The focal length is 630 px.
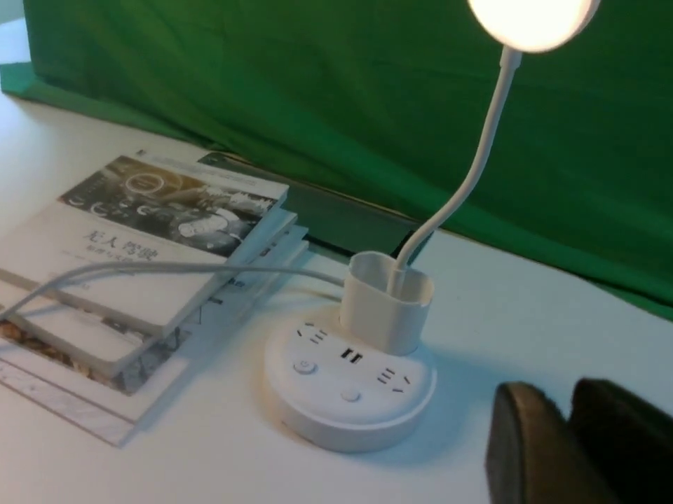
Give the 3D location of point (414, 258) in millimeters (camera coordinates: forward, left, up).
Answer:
(652, -80, -7)

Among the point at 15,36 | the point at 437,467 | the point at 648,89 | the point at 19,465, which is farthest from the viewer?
the point at 15,36

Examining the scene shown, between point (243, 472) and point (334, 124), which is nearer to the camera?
point (243, 472)

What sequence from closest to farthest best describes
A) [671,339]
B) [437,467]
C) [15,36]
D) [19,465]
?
[19,465] → [437,467] → [671,339] → [15,36]

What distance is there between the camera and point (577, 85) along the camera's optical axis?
1.906 feet

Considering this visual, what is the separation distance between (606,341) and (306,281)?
0.915ft

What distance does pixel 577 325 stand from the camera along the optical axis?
60.2 centimetres

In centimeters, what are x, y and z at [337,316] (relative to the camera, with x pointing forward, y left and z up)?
(52.4, -0.1, -5.4)

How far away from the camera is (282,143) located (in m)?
0.739

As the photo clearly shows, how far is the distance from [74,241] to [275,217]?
18.9 centimetres

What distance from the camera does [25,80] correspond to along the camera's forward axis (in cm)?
86.3

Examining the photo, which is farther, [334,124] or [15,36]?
[15,36]

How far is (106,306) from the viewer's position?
49.5 centimetres

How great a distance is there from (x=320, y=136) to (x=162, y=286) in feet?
0.921

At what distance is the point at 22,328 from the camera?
502 millimetres

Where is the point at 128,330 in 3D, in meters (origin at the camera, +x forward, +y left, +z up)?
(0.492, 0.163, -0.061)

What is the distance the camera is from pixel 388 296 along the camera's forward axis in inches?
18.41

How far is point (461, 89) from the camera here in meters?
0.629

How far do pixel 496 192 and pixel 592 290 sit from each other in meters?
0.136

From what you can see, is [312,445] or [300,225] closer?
[312,445]

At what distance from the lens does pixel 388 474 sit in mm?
444

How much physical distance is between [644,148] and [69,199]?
1.747 feet

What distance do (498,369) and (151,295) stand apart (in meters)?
0.295
